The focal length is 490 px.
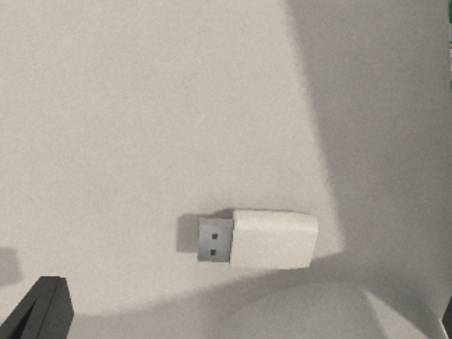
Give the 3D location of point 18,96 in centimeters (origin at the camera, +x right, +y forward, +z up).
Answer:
(-4.6, 10.9, 1.6)

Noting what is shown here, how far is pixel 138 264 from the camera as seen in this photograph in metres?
0.145

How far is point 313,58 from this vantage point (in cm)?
10.4

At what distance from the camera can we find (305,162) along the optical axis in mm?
123

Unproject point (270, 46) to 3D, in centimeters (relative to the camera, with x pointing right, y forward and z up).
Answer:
(0.9, 10.2, 2.6)

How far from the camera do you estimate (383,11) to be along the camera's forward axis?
0.098 meters

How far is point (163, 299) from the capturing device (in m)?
0.156

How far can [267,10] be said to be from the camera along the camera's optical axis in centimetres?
9.7

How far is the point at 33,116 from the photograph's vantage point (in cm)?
11.2

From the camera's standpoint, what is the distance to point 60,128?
11.5 centimetres

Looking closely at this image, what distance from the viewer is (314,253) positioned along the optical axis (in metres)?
0.144
